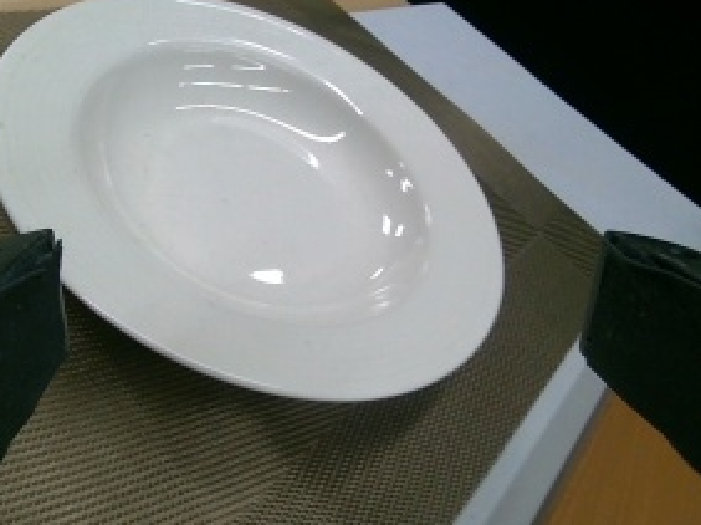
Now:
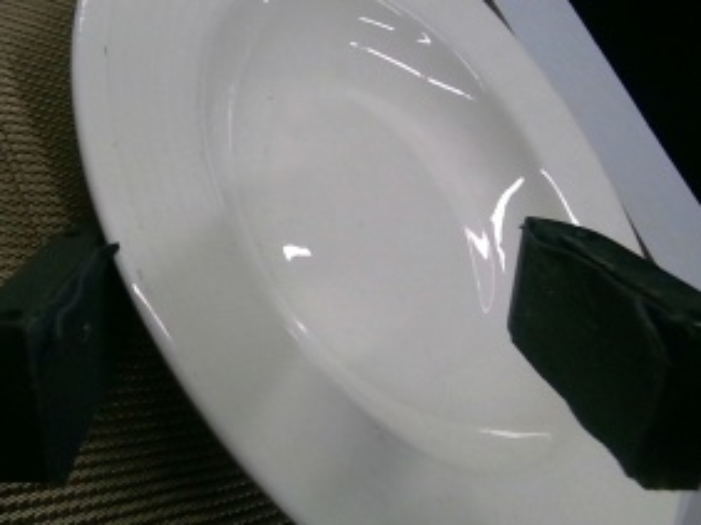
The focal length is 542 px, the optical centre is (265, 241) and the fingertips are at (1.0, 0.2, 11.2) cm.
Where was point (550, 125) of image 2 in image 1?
[383, 100]
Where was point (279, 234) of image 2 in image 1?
[160, 218]
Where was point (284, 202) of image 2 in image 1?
[163, 197]
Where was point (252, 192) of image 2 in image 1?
[134, 196]
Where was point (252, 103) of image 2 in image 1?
[131, 141]
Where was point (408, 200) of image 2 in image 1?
[275, 178]
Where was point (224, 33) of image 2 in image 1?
[93, 100]
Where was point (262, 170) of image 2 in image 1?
[143, 181]
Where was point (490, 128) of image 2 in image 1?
[334, 114]
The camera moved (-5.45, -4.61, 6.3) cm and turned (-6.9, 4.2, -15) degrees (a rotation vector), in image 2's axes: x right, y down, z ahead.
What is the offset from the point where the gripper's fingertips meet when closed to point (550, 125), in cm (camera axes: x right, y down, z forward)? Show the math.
In image 1: (383, 100)
Lens distortion: small
Corrected for the turn = (383, 100) rotated by (6.9, -4.2, 15) degrees = (387, 63)
Disparity in x = 387 - 550 = -163 px
Pixels from centre = 387 - 265 = 122 px
Depth = (focal length · move right - pixels from centre · move ahead) / disparity = (542 · (-5.45) - 122 · 6.3) / (-163) = (-2953.9 - 768.6) / (-163) = -3722.5 / (-163) = 22.8 cm
Right of the camera = (x - centre x) · depth / focal length = (550 - 265) · 22.8 / 542 = 12.0 cm
Down from the camera = (y - centre y) · depth / focal length = (125 - 241) · 22.8 / 542 = -4.9 cm
Offset = (right, down, depth) - fingertips = (12.0, -4.9, 22.8) - (1.0, 0.2, 11.2) = (11.0, -5.1, 11.6) cm
Between the fingers? no
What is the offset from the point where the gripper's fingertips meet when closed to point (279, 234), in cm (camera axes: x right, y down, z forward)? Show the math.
In image 1: (160, 218)
Lens distortion: small
Corrected for the turn = (160, 218) rotated by (6.9, -4.2, 15) degrees = (135, 119)
Disparity in x = 135 - 279 = -144 px
Pixels from centre = 135 - 265 = -130 px
Depth = (focal length · move right - pixels from centre · move ahead) / disparity = (542 · (-5.45) - (-130) · 6.3) / (-144) = (-2953.9 - (-819)) / (-144) = -2134.9 / (-144) = 14.8 cm
Right of the camera = (x - centre x) · depth / focal length = (279 - 265) · 14.8 / 542 = 0.4 cm
Down from the camera = (y - centre y) · depth / focal length = (234 - 241) · 14.8 / 542 = -0.2 cm
Offset = (right, down, depth) - fingertips = (0.4, -0.2, 14.8) - (1.0, 0.2, 11.2) = (-0.6, -0.4, 3.6) cm
Between the fingers? no
